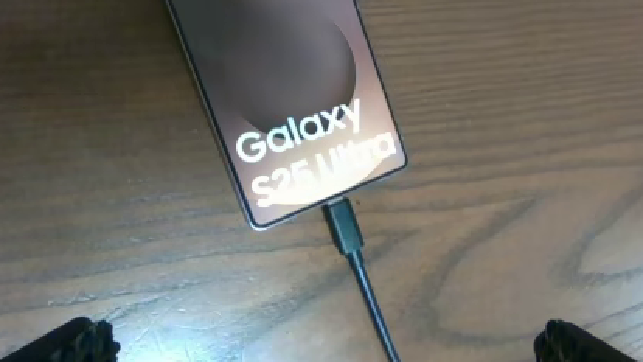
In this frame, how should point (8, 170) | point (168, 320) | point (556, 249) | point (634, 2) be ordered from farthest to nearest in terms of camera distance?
point (634, 2) → point (556, 249) → point (168, 320) → point (8, 170)

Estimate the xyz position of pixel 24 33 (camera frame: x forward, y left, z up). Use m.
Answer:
(0.181, 0.108, 0.054)

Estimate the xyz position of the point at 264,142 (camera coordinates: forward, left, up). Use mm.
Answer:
(205, 23, 16)

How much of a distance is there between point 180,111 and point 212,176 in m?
0.03

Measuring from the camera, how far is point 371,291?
0.765ft

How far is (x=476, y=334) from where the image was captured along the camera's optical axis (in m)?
0.26

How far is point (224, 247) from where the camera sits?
0.21 meters

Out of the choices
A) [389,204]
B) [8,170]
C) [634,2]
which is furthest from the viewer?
[634,2]

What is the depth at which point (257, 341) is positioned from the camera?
214 mm

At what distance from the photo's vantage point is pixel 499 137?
0.26 meters

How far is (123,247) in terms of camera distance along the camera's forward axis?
0.638ft

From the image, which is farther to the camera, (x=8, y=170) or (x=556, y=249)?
(x=556, y=249)

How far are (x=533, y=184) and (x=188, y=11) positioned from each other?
194mm

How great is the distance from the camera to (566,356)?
0.286ft

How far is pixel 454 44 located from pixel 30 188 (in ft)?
0.65

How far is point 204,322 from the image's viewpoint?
0.21m

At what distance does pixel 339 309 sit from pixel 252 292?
0.04 metres

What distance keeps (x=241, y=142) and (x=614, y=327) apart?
0.24 m

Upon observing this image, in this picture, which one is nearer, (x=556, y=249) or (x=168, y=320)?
(x=168, y=320)

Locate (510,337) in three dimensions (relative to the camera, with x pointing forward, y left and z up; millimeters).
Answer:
(264, -99, -82)

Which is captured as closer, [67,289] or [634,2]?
[67,289]

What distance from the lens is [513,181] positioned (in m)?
0.27

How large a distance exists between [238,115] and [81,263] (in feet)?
0.27
